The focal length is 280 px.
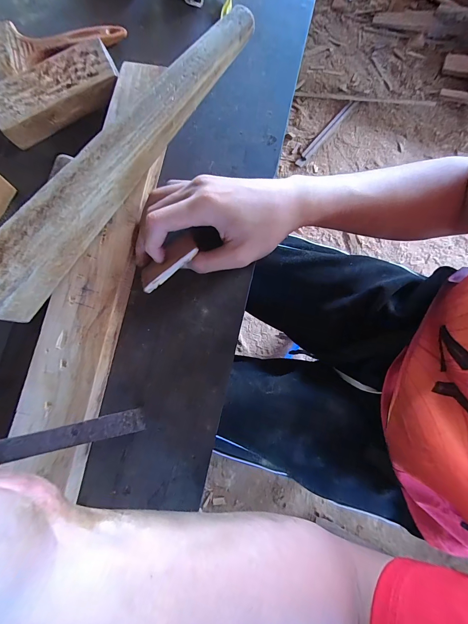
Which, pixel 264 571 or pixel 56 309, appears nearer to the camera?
pixel 264 571

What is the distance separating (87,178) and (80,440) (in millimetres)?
195

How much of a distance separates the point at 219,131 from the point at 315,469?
16.96 inches

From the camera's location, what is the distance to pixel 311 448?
1.232 feet

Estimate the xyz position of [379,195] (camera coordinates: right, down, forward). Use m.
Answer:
(0.146, -0.116, 0.273)

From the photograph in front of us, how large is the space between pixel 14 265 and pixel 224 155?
22.2cm

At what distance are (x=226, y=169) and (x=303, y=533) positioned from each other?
0.338m

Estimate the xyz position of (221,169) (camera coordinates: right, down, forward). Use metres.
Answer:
(-0.012, -0.155, 0.304)

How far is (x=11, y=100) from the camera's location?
0.966 feet

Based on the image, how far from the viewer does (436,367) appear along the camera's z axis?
0.308 meters

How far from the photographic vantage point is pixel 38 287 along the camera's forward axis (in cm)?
23.6

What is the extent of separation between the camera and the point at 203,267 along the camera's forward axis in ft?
0.836

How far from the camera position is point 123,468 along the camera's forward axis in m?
0.256

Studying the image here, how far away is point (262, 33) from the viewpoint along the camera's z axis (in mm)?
325

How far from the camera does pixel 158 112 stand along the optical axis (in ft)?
0.807

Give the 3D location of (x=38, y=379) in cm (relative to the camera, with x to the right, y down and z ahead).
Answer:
(-16.5, 5.7, 25.0)

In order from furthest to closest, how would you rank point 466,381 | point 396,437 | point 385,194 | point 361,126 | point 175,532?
point 361,126 → point 396,437 → point 385,194 → point 466,381 → point 175,532

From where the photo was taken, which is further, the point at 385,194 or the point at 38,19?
the point at 38,19

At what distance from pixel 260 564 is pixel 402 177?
353mm

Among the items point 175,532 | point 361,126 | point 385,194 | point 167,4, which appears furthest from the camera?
point 361,126

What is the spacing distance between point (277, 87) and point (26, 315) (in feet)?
1.140

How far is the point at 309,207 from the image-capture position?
251 millimetres

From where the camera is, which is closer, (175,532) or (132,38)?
(175,532)
